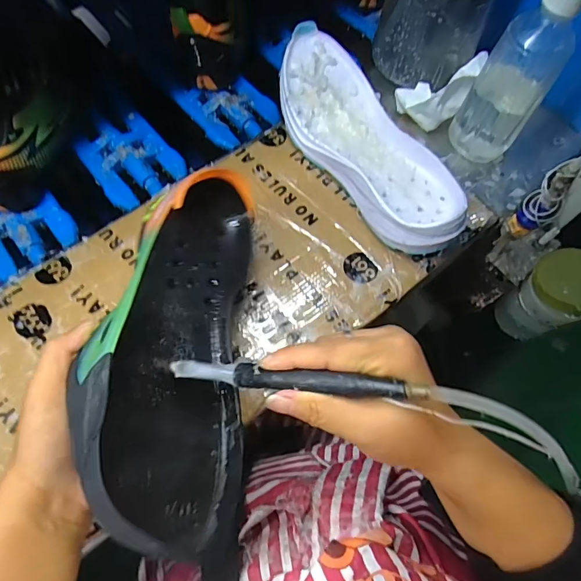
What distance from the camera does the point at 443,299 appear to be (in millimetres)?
1280

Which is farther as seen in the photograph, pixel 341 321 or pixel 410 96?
pixel 410 96

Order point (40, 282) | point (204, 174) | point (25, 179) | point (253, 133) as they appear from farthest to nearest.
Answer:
point (253, 133) → point (25, 179) → point (40, 282) → point (204, 174)

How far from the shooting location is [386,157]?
0.446 m

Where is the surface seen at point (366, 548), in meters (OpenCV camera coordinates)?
(0.047, 0.157, 0.262)

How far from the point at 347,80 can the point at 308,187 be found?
0.449ft

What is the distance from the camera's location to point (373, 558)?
249 mm

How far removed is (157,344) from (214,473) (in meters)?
0.092

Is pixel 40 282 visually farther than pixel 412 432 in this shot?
Yes

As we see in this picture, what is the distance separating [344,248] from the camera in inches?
16.89

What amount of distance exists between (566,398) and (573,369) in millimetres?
90

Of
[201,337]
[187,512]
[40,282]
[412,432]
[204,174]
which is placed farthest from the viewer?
[40,282]

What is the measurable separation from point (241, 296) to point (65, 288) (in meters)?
0.163

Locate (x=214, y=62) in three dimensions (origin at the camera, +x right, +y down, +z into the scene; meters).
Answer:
(-0.092, -0.274, 0.518)

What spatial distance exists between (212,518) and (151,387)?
87 millimetres

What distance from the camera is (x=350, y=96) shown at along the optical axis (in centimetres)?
48.0

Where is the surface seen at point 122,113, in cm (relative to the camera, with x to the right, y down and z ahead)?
(-21.5, -22.8, 55.3)

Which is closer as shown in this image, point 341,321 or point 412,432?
point 412,432

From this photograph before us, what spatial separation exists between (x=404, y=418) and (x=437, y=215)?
0.827ft

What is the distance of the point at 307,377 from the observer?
237 mm

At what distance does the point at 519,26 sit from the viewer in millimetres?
375

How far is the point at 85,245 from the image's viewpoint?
419 mm

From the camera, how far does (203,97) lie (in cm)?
55.0
